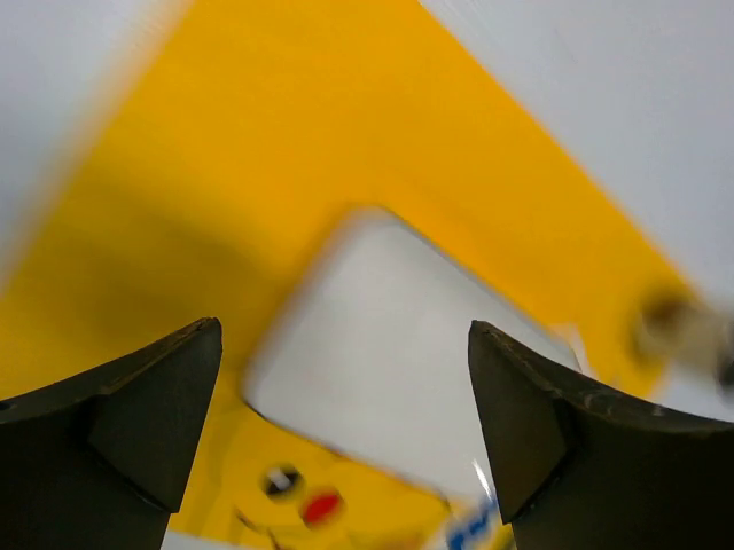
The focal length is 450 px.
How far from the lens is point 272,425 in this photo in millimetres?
327

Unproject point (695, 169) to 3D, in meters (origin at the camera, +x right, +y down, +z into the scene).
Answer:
(0.313, -0.103, 0.413)

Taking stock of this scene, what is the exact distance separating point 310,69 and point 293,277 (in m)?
0.129

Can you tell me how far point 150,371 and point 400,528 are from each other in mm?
375

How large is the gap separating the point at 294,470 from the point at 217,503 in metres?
0.060

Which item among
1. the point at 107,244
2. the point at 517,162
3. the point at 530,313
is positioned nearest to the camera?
the point at 107,244

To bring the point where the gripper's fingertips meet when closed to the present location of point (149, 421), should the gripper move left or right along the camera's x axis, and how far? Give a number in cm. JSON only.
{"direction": "left", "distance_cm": 4.2}

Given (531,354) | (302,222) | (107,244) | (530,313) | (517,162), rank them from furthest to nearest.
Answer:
(530,313) > (517,162) > (302,222) > (107,244) > (531,354)

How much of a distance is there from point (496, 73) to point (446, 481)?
12.74 inches

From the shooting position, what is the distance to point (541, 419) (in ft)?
0.289

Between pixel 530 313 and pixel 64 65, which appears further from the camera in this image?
pixel 530 313

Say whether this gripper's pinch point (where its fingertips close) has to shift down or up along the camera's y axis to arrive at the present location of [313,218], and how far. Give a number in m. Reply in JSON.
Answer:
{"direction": "up", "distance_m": 0.056}

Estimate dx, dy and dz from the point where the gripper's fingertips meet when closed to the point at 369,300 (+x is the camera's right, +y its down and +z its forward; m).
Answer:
(0.013, -0.002, 0.154)

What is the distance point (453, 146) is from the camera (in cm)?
31.4

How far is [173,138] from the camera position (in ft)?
0.821

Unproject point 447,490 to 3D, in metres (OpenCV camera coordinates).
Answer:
(0.079, 0.186, 0.394)

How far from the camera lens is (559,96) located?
335 mm

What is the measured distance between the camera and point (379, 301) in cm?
30.6

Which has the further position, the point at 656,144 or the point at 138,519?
the point at 656,144

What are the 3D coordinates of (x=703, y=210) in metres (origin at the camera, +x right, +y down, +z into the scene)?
(0.337, -0.067, 0.434)

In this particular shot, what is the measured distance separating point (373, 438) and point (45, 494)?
11.39 inches

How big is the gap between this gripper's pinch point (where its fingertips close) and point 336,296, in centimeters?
14.4

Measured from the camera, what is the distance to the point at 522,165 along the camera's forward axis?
340 mm

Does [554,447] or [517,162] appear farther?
[517,162]

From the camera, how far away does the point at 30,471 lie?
6.5 centimetres

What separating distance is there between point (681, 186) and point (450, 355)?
28.1 cm

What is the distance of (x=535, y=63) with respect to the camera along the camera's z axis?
32.0 cm
